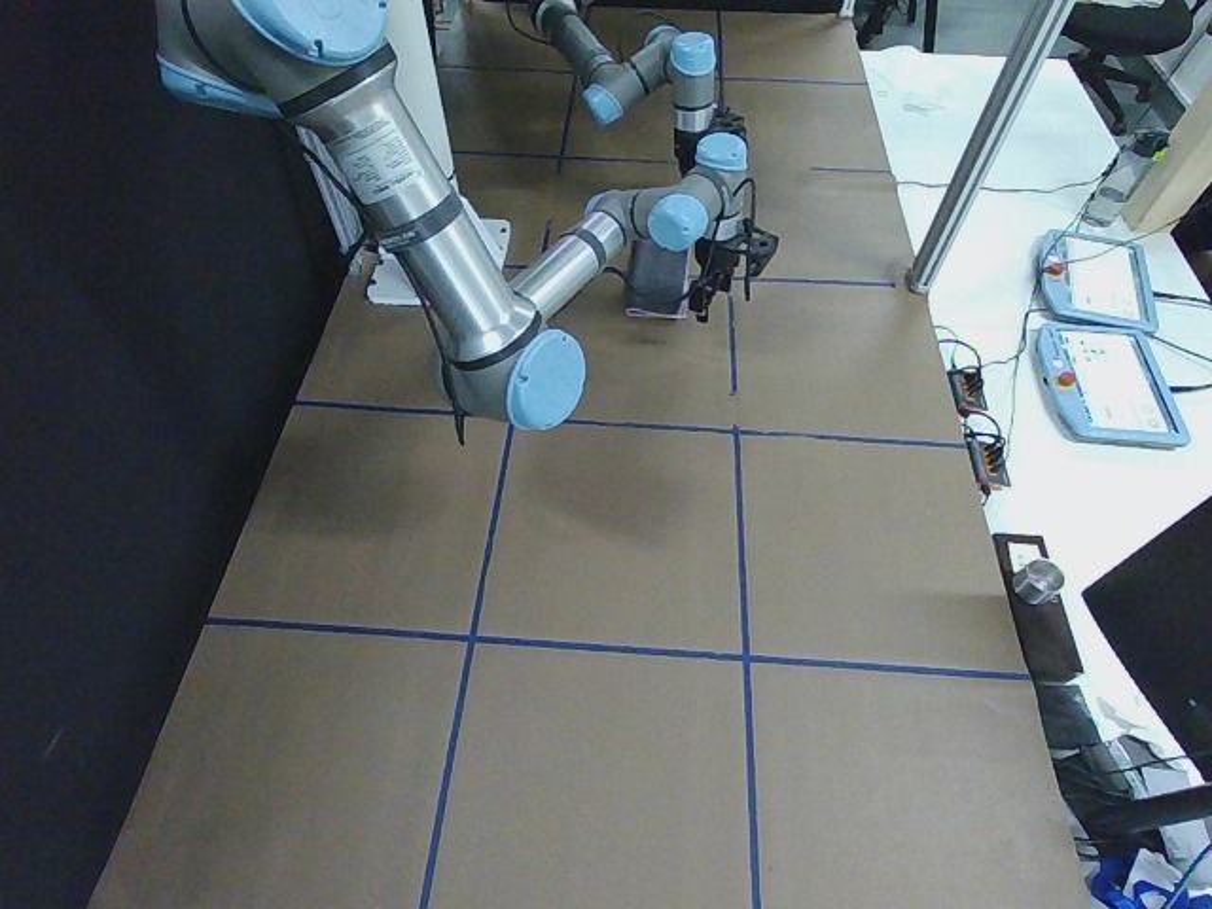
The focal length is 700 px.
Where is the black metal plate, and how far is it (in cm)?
(1050, 646), 105.3 cm
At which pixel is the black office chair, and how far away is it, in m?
(1103, 40), 3.072 m
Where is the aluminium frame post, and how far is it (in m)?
(995, 135), 1.145 m
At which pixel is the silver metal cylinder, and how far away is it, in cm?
(1040, 580), 108.6 cm
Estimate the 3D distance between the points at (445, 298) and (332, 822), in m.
0.675
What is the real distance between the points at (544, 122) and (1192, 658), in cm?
168.2
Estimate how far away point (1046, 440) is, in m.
1.353
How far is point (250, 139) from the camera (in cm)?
118.4
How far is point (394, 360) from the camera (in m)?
1.329
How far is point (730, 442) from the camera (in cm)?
122.2
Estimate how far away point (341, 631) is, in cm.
102.6
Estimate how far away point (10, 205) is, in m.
0.720
